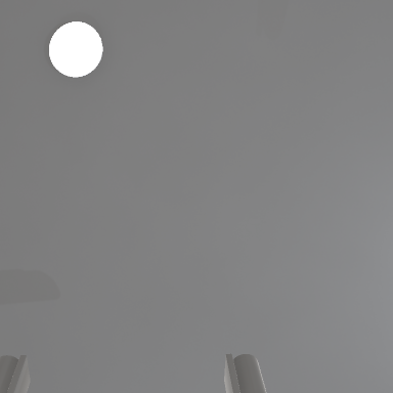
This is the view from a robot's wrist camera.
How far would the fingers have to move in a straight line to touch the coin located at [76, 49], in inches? 5.6 in
